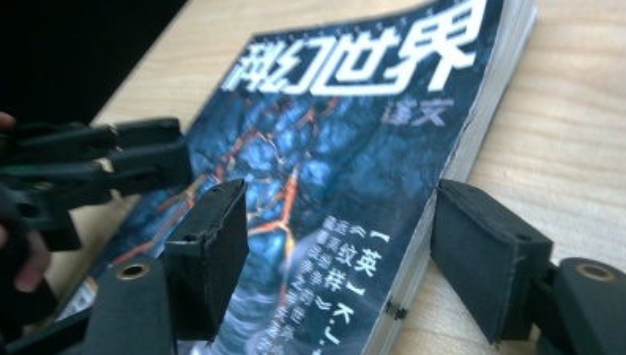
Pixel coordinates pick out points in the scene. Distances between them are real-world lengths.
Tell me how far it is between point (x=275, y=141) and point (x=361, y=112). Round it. 5cm
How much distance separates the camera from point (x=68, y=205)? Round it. 16cm
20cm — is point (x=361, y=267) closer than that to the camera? yep
